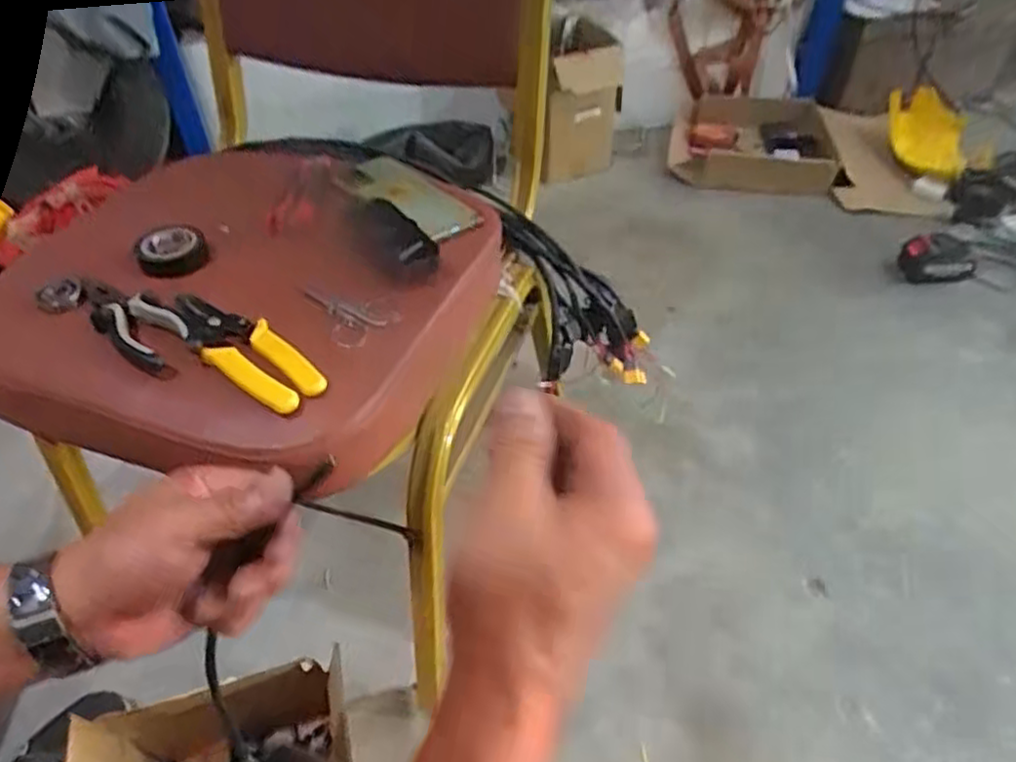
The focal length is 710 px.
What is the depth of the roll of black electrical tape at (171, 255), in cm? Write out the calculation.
Edges: (133, 251), (210, 251)
Real size ≈ 6.6 cm
Apparent size = 210 - 133 = 77 px
Depth = focal length × real size / apparent size = 710 × 6.6 / 77 = 60.9 cm
